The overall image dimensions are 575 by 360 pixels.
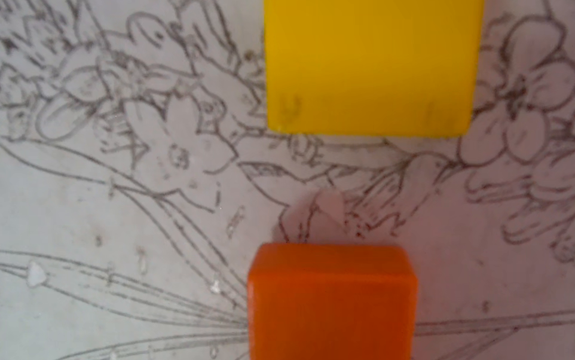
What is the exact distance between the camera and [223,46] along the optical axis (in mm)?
78

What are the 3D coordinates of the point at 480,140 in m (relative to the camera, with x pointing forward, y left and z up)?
(0.072, -0.036, 0.007)

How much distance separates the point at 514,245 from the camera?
0.074 metres

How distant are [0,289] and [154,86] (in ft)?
0.202

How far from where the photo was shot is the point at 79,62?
8.4cm

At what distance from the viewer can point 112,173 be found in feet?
0.288

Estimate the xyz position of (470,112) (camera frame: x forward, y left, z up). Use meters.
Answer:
(0.060, -0.028, 0.009)

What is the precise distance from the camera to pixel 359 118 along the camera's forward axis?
0.063 meters

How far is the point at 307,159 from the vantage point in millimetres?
79

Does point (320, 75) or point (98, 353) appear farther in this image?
point (98, 353)

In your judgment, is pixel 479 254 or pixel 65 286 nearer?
pixel 479 254

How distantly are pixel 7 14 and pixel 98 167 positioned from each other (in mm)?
30

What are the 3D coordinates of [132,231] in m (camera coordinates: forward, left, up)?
(0.090, 0.033, -0.011)

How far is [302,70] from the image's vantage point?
64mm

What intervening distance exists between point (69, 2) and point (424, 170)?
7.2 cm

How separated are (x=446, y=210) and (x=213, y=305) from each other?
5.4cm

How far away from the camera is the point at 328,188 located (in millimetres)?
80

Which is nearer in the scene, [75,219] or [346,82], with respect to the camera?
[346,82]

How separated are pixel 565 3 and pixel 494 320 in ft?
0.182

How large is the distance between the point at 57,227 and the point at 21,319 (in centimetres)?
2.7

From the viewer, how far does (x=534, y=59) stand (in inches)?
2.68
